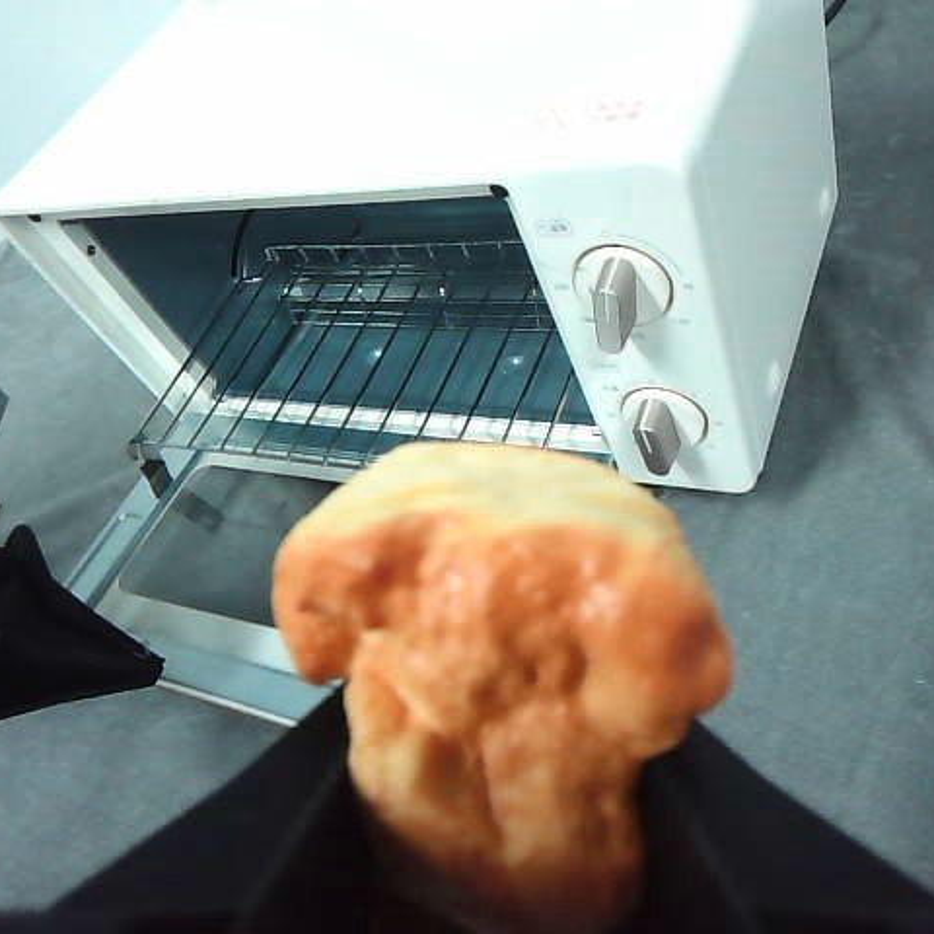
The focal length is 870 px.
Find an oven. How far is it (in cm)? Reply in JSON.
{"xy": [672, 139], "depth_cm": 27.2}
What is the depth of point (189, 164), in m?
0.380
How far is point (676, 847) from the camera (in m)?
0.082
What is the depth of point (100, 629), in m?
0.396
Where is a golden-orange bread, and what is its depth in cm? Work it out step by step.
Pixel: (508, 654)
Endpoints: (348, 756), (712, 597)
Span in the image = sqrt((712 - 348)^2 + (756 - 597)^2) = 397 px
True span ≈ 3.8 cm
Distance = focal length * true span / span in the image = 870 * 3.8 / 397 = 8.3 cm
